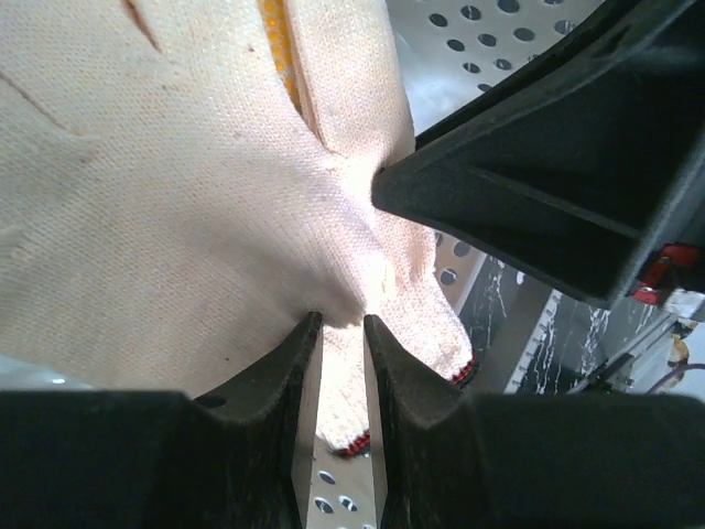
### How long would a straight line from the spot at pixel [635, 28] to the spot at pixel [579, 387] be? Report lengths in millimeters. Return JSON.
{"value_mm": 487}

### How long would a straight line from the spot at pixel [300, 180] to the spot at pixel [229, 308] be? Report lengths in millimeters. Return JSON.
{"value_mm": 41}

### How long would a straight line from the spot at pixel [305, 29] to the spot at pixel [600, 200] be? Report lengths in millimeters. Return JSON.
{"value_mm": 91}

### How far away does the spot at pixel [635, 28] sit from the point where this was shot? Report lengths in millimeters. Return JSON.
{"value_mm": 87}

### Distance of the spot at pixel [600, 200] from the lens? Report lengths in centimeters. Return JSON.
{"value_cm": 11.1}

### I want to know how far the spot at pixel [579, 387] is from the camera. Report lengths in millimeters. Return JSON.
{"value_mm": 487}

